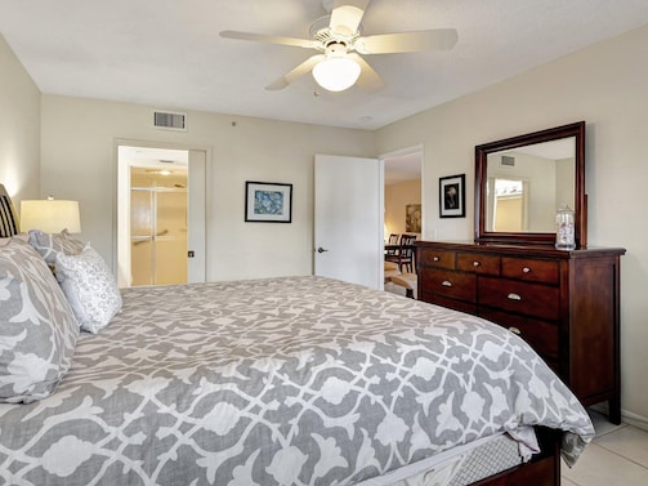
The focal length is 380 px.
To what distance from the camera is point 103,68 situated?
2.84m

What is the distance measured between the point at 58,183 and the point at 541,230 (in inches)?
162

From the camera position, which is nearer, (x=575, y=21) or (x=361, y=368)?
(x=361, y=368)

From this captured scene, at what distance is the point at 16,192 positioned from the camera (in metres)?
2.71

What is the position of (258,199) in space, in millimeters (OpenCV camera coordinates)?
(-733, -486, 4208)

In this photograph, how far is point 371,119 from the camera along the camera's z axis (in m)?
4.33

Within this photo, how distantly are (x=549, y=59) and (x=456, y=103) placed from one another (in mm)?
903

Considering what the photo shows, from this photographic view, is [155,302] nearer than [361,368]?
No

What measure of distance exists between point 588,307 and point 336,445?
6.45ft

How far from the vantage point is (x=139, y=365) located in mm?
1100

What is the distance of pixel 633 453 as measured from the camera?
84.1 inches

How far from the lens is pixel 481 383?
131 centimetres

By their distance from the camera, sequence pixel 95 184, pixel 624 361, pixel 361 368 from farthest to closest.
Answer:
pixel 95 184
pixel 624 361
pixel 361 368

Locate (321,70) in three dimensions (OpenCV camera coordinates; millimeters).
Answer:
(-16, -877, 1931)

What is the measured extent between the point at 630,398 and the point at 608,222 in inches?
43.2

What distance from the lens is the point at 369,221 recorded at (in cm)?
464

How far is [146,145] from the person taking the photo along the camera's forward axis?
370 cm

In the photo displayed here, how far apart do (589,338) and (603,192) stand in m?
0.95

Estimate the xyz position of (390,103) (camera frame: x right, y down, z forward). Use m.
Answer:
(0.65, -1.36, 3.74)

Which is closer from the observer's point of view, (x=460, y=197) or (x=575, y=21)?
(x=575, y=21)

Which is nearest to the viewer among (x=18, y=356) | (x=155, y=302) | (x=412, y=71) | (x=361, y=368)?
(x=18, y=356)

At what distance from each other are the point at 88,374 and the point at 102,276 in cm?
72

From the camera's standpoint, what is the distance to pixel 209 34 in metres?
2.35
